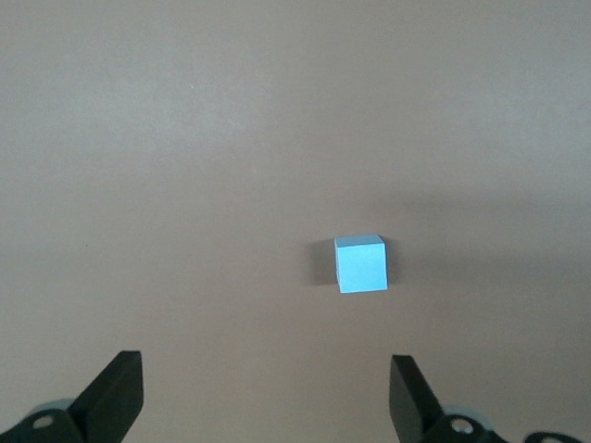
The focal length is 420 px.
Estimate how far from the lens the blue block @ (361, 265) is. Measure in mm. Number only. 543
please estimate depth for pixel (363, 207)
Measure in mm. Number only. 595
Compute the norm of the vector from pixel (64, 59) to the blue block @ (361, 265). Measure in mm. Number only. 490
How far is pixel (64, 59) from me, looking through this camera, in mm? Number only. 571
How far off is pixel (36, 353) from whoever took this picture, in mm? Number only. 639
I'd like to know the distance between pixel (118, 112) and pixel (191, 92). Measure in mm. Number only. 106
